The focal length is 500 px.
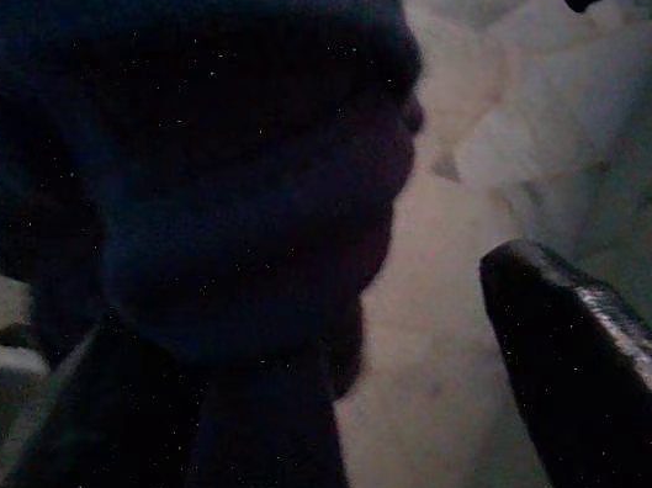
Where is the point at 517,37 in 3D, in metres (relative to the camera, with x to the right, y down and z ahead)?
(0.330, -0.357, 0.851)

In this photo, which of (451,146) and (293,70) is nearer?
(293,70)

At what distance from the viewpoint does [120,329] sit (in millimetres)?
67

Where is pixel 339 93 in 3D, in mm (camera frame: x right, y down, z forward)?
(2, -20, 65)

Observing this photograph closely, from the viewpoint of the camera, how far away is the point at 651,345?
62mm

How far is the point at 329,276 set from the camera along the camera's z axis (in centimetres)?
6.8

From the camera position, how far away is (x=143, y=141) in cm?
6.0

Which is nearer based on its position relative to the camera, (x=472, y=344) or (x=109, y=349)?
(x=109, y=349)

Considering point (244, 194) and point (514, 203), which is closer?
point (244, 194)

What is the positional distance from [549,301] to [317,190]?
0.04 m

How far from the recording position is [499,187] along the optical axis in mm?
793

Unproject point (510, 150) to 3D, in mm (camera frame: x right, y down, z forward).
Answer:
(301, -152, 809)

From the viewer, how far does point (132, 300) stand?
0.198 ft

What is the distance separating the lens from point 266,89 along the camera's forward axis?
60 millimetres

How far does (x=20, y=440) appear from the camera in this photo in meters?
0.06

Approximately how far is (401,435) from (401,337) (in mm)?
130

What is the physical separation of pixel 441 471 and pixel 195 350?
2.240 feet

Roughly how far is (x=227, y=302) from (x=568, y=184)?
848 mm

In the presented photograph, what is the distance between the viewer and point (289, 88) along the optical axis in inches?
2.41

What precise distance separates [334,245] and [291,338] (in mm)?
14

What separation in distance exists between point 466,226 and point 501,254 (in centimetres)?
70.0
